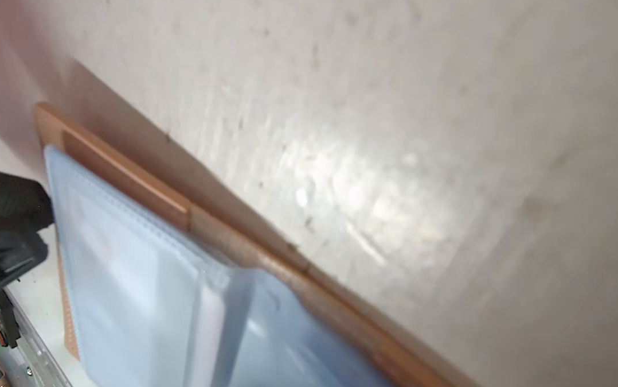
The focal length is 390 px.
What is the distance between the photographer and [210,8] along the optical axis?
66 mm

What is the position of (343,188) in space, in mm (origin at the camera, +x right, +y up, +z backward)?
(5, 0, -63)

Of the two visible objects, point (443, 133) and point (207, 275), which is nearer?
point (443, 133)

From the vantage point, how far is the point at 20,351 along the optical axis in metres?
0.322

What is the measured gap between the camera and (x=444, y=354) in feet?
0.209

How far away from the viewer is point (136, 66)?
0.082m

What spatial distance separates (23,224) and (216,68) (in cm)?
8.3

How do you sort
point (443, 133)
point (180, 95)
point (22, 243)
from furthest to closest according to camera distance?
point (22, 243), point (180, 95), point (443, 133)

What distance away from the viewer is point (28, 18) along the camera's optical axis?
0.350 ft

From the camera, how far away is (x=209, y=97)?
7.2cm

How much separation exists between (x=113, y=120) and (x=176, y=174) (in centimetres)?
2.5

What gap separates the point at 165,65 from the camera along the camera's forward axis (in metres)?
0.076

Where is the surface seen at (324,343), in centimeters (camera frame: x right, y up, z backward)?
(0.3, -2.7, -7.2)

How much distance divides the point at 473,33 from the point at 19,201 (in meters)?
0.122

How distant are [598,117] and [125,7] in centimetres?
7.9

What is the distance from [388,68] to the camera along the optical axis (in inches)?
2.13

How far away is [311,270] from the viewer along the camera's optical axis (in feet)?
0.241

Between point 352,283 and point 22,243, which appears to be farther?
point 22,243

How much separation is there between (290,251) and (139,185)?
0.133 ft

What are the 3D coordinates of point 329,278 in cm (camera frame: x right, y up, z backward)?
(0.3, -1.5, -7.2)

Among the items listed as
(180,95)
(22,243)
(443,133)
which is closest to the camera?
(443,133)

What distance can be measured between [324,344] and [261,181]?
0.031 meters

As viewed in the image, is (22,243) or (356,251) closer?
(356,251)
